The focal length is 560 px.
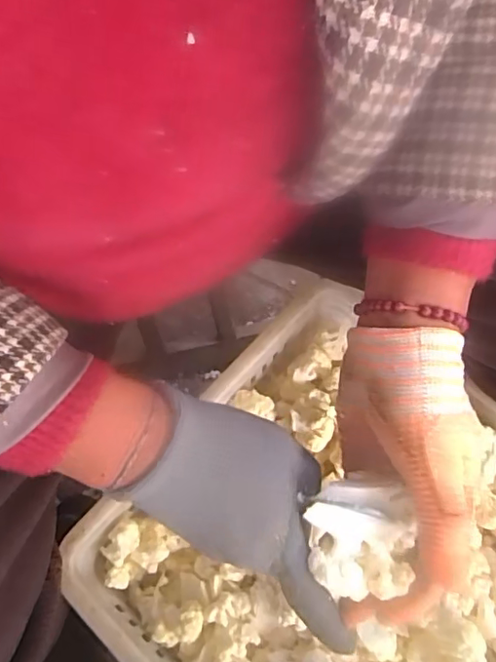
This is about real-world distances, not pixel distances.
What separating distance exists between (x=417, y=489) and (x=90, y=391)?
0.172 meters

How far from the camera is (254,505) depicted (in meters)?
0.283

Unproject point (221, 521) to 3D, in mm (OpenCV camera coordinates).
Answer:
(-14, 99, 289)

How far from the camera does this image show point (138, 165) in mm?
174

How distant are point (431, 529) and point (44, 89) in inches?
10.07

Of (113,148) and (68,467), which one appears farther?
(68,467)

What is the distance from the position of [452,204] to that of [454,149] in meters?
0.027

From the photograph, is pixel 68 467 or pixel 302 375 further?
pixel 302 375

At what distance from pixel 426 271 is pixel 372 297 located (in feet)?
0.118

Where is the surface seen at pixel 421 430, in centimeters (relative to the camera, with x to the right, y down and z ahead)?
(8.8, 5.0, 27.8)

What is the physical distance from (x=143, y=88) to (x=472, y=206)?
195 mm

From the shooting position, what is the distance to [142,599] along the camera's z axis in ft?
1.667

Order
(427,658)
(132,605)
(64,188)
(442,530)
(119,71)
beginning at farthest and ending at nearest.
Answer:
(132,605) > (427,658) > (442,530) > (64,188) > (119,71)

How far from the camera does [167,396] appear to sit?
29.7cm

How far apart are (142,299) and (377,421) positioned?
0.156 metres

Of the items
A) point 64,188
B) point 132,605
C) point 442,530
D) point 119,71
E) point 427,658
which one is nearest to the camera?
point 119,71

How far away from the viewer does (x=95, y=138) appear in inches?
6.37

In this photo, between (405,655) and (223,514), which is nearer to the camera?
(223,514)

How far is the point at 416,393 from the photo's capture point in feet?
0.928

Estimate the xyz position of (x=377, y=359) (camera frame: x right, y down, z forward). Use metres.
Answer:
(0.071, 0.015, 0.300)

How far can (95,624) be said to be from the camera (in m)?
0.434

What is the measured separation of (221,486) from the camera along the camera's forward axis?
0.282 metres

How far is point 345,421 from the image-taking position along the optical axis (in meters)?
0.338
